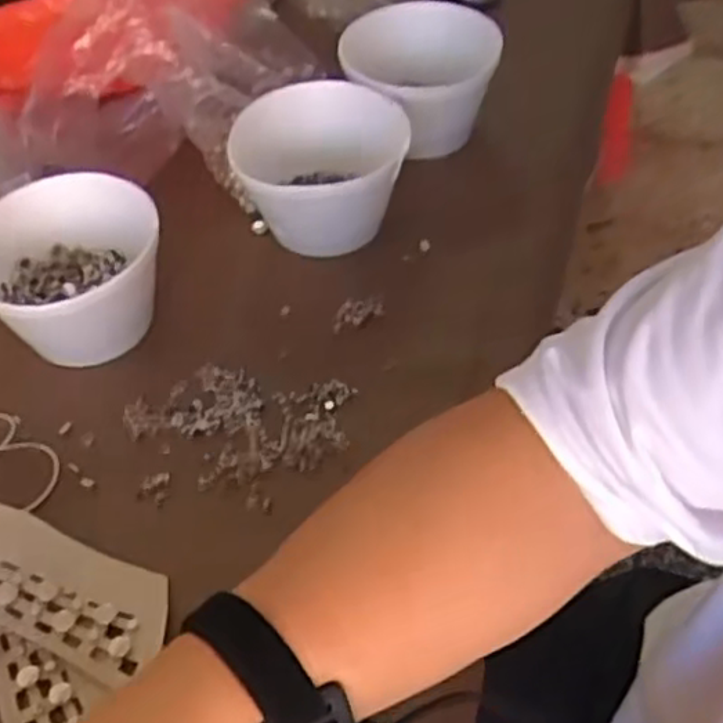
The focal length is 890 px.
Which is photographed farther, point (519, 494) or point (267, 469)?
point (267, 469)

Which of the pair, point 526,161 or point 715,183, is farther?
point 715,183

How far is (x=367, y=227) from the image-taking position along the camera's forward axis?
0.64 metres

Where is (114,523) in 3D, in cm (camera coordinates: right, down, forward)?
(-14.6, 9.5, 52.7)

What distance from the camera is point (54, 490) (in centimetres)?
54.0

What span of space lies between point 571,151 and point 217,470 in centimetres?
108.0

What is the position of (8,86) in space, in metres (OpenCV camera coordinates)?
(-0.310, -0.242, 0.777)

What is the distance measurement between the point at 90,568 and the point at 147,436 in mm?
100

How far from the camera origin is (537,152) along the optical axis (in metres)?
1.42

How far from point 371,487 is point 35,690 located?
0.769 ft

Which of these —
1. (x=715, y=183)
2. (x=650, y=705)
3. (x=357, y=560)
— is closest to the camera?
(x=357, y=560)

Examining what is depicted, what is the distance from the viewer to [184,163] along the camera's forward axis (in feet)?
2.40

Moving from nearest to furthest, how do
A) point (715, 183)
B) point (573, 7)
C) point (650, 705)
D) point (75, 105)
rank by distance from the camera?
point (650, 705) → point (75, 105) → point (573, 7) → point (715, 183)

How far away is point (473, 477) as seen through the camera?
1.202ft

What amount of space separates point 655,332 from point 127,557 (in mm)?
326

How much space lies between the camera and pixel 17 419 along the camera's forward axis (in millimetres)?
581

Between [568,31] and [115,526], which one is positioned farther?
[568,31]

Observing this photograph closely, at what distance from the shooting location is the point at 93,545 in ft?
1.69

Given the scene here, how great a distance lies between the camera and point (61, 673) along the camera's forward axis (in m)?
0.47

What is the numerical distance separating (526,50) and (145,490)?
3.271 feet

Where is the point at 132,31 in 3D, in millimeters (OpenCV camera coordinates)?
(-176, -254, 681)

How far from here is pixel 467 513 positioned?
0.37m
